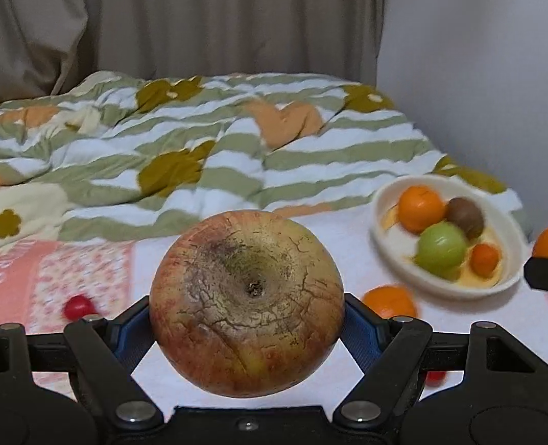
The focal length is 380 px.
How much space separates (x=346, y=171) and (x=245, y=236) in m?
0.771

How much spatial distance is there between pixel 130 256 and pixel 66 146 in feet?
2.093

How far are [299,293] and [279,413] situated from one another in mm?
57

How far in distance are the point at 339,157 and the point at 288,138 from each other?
0.142 meters

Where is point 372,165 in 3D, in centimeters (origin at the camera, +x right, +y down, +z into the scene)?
(23.7, -13.6, 88.9)

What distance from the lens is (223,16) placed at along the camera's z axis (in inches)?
50.21

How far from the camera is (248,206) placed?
733mm

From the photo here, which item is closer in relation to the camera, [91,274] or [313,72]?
[91,274]

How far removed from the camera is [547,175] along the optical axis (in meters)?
0.767

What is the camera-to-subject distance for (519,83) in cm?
78.9

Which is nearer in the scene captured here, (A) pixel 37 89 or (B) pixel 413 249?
(B) pixel 413 249

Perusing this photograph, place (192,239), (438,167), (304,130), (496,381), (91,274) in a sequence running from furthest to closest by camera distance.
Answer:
(304,130) → (438,167) → (91,274) → (192,239) → (496,381)

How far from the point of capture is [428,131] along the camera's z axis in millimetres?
1215

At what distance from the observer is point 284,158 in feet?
2.996

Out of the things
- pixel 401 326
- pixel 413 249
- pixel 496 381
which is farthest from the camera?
pixel 413 249

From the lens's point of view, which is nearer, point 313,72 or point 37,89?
point 37,89

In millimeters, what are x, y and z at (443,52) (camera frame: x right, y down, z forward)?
(544, -530, 1039)

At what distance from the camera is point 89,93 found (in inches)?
43.61

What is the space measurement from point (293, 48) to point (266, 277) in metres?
1.524

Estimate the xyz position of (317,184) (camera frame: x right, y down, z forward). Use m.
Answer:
(0.096, -0.083, 0.833)

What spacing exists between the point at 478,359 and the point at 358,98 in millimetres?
1191

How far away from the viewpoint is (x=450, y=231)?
36.3 cm

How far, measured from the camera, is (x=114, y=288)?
35.6cm
